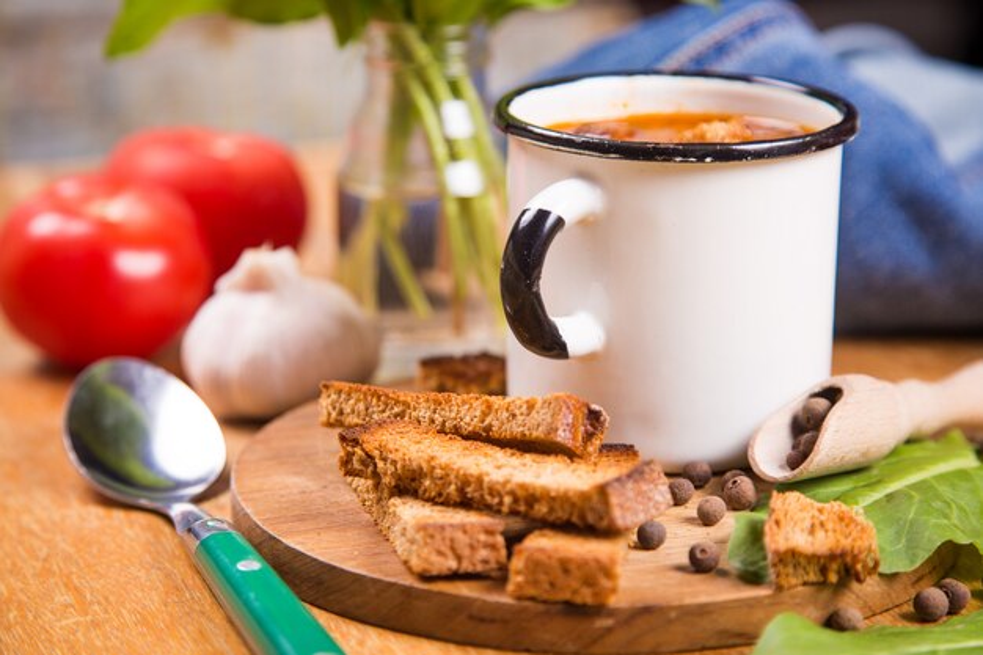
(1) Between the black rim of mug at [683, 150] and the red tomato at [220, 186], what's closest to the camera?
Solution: The black rim of mug.
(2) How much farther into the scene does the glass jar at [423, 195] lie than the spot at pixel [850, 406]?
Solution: 0.120 m.
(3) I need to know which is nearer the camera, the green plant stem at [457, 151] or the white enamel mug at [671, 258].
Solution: The white enamel mug.
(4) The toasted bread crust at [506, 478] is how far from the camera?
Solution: 0.502 m.
